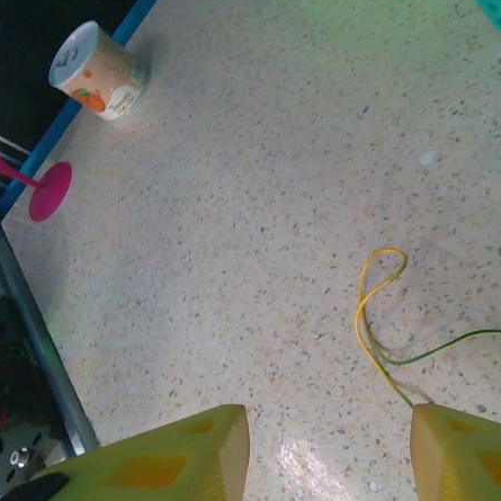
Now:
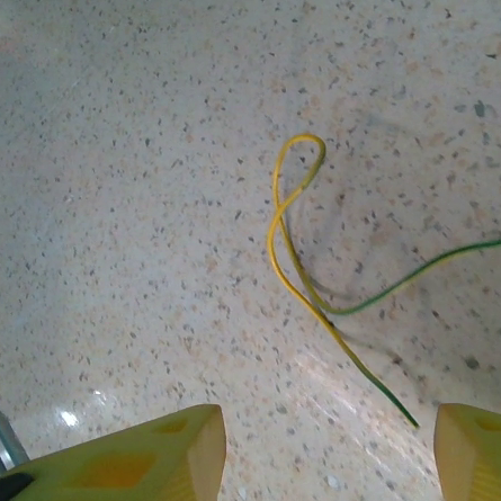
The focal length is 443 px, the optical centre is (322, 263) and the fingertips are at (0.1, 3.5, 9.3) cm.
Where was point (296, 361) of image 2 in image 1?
[357, 397]
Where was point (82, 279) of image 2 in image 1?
[187, 319]
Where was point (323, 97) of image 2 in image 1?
[400, 225]
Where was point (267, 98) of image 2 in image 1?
[360, 218]
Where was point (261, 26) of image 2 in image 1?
[362, 172]
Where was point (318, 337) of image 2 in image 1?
[376, 381]
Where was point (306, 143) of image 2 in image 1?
[393, 254]
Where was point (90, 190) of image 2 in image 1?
[207, 255]
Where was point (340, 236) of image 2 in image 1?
[400, 316]
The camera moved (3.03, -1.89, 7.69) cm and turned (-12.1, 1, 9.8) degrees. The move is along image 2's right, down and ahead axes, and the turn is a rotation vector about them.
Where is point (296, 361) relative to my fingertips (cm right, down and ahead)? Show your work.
In image 1: (357, 397)
Lens distortion: small
Corrected for the turn = (357, 397) rotated by (12.1, -1, -9.8) degrees = (362, 293)
Shift in y = 293 − 361 = -68 px
Pixels from centre = 293 − 263 = 30 px
Depth = (focal length × move down − pixels from centre × move ahead) ÷ shift = (443 × (-1.89) − 30 × 7.69) ÷ (-68) = (-837.27 − 230.7) ÷ (-68) = -1067.97 ÷ (-68) = 15.7 cm
Right of the camera = (x − centre x) × depth ÷ focal length = (296 − 322) × 15.7 ÷ 443 = -0.9 cm
Down from the camera = (y − centre y) × depth ÷ focal length = (361 − 263) × 15.7 ÷ 443 = 3.5 cm
From the fingertips = (right, down, depth) − fingertips = (-0.9, 3.5, 15.7) − (0.1, 3.5, 9.3) = (-1.0, 0.0, 6.4) cm
Would the fingertips close on that exact spot? no
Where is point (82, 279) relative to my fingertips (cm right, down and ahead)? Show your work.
In image 1: (187, 319)
Lens distortion: small
Corrected for the turn = (187, 319) rotated by (12.1, -1, -9.8) degrees = (183, 248)
Shift in x = 183 − 82 = 101 px
Pixels from centre = 183 − 322 = -139 px
Depth = (focal length × move right − pixels from centre × move ahead) ÷ shift = (443 × 3.03 − (-139) × 7.69) ÷ 101 = (1342.29 − (-1068.91)) ÷ 101 = 2411.2 ÷ 101 = 23.9 cm
Right of the camera ≈ -13.1 cm
Down from the camera ≈ 0.9 cm
From the fingertips = (right, down, depth) − fingertips = (-13.1, 0.9, 23.9) − (0.1, 3.5, 9.3) = (-13.2, -2.6, 14.6) cm
Would the fingertips close on that exact spot? no
